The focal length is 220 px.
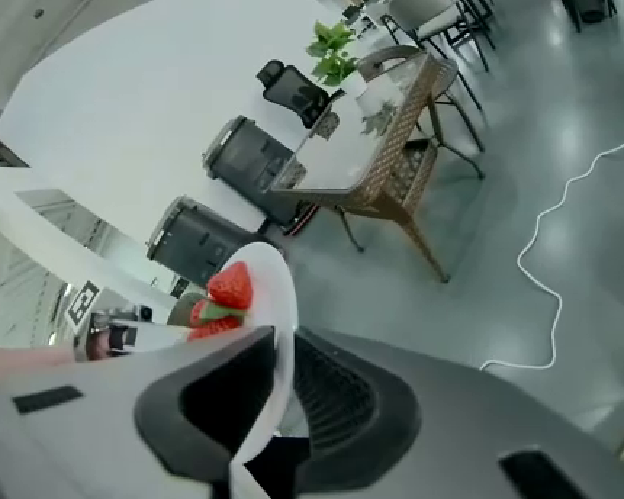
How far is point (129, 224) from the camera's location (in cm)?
188.9

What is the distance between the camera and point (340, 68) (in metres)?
0.69

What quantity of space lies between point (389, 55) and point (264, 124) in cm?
144.9

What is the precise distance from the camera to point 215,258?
1.66 meters

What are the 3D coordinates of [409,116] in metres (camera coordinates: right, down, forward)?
(0.274, -0.351, 0.513)

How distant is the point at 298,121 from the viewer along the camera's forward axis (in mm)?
2155

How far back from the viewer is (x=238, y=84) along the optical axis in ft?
5.95

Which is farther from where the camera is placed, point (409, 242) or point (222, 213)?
point (222, 213)

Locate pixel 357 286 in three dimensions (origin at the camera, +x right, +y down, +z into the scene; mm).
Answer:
(251, 203, 1203)

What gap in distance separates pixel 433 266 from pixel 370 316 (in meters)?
0.40

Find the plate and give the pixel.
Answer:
(272, 321)

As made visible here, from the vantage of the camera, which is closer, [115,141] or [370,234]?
[370,234]

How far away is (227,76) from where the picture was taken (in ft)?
5.71

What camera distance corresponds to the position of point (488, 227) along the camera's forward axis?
800mm

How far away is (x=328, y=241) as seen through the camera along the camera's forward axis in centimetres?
158.0

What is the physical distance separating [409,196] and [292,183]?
0.45m

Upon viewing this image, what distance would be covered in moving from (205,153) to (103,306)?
5.784ft

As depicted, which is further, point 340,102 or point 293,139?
point 293,139
